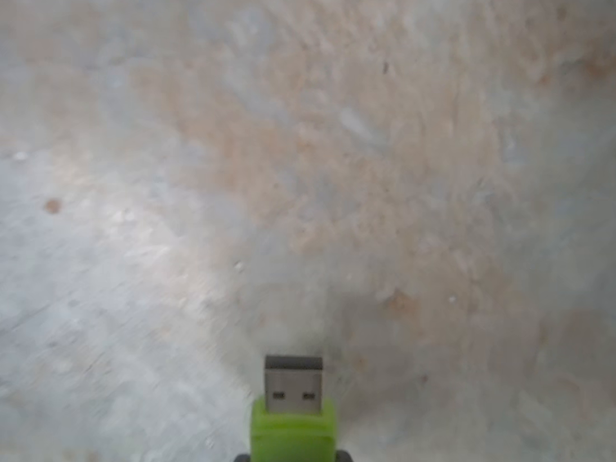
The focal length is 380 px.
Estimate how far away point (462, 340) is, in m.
0.099
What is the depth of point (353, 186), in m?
0.088
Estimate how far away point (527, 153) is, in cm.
8.3
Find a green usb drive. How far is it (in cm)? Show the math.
Location: (291, 426)
Edges: (250, 446), (335, 448)
Apparent size = √((335 - 250)² + (448 - 446)²) = 85 px
True size ≈ 1.9 cm
Distance from the camera = focal length × true size / apparent size = 380 × 1.9 / 85 = 8.5 cm
